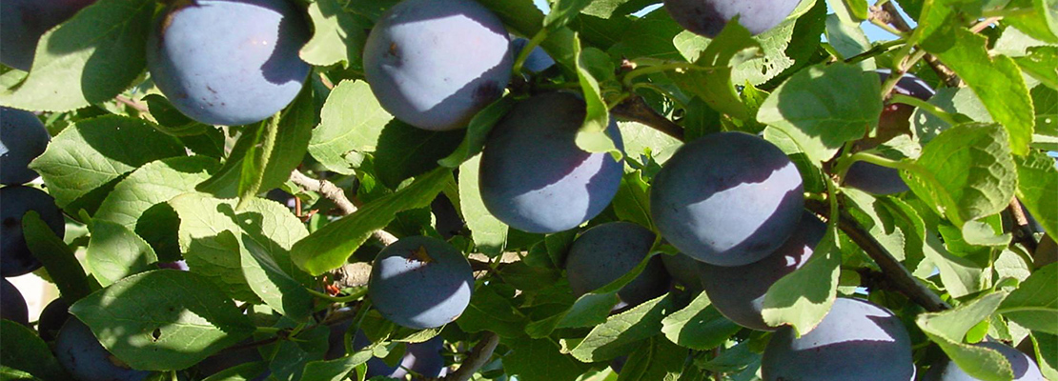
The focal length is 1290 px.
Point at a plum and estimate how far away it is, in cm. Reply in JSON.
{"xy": [727, 199], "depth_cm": 34.0}
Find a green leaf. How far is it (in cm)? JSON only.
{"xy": [163, 318], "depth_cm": 43.4}
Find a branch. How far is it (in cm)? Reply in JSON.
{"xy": [884, 260], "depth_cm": 37.3}
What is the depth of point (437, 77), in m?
0.32
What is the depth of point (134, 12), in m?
0.34
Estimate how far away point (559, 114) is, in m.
0.33
